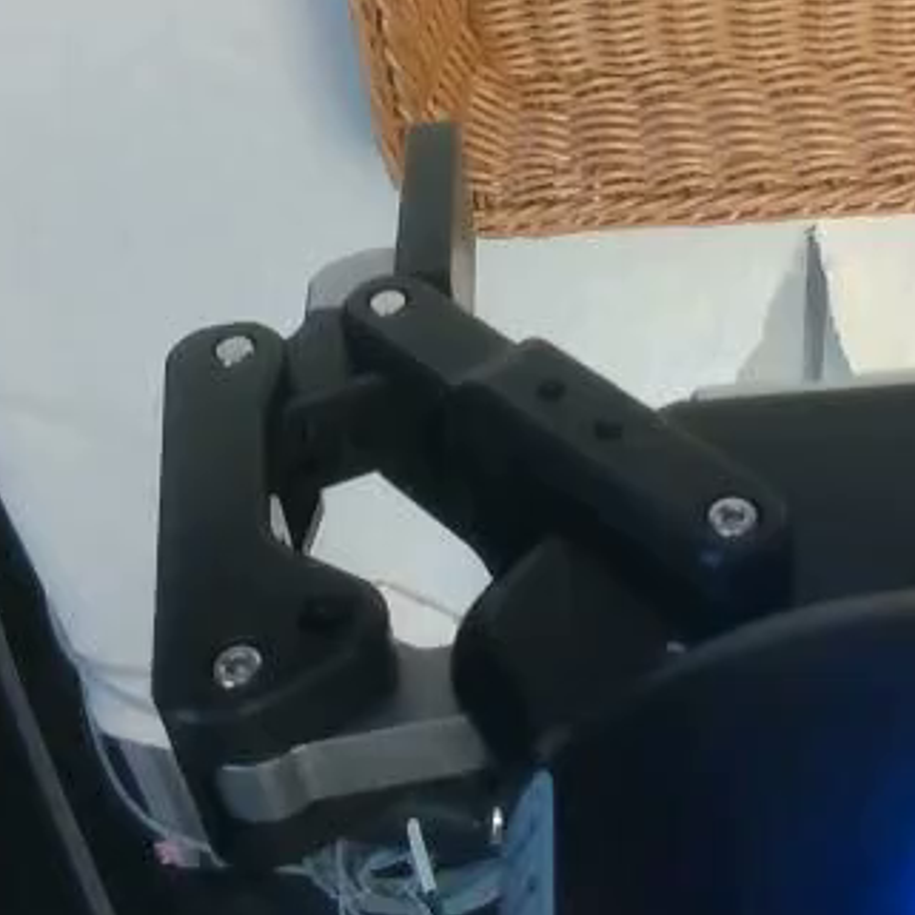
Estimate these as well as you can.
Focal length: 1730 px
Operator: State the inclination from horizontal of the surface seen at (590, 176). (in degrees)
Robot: roughly 73 deg
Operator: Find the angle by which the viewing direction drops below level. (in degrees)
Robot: roughly 41 deg
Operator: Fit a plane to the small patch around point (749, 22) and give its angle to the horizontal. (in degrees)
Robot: roughly 2 deg
